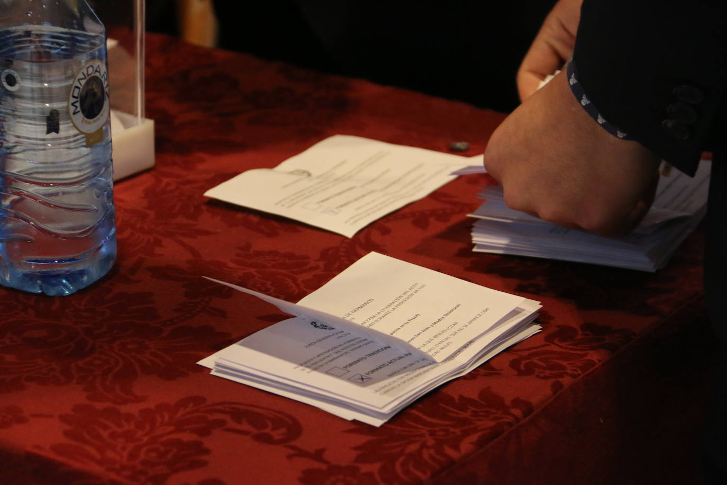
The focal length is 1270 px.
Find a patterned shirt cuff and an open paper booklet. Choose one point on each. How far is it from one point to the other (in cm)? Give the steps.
Patterned shirt cuff: at (590, 105), depth ~ 80.6 cm
Open paper booklet: at (376, 340), depth ~ 76.8 cm
Difference across the image ~ 20.0 cm
Depth difference = 80.6 - 76.8 = 3.8 cm
Straight-line distance = sqrt(difference across the image**2 + depth difference**2) = sqrt(20.0**2 + 3.8**2) = 20.4 cm
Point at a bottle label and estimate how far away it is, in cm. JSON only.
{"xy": [90, 101], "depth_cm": 78.6}
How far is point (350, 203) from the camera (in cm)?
100.0
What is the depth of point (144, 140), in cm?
102.8
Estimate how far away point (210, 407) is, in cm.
71.3
